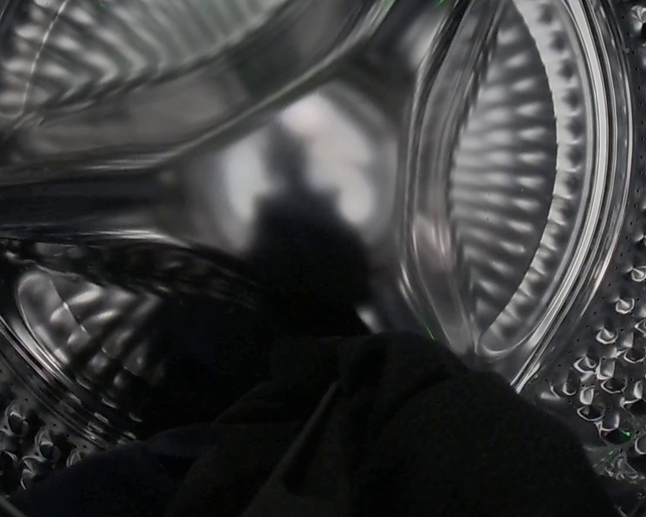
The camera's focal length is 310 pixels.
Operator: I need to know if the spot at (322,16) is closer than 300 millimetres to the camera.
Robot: Yes
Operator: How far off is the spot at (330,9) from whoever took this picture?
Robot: 124 millimetres
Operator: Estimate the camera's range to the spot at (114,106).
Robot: 132 millimetres
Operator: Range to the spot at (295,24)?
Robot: 127 millimetres
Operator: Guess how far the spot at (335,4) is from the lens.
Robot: 124 millimetres
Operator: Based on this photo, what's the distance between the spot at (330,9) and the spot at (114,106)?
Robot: 123 millimetres
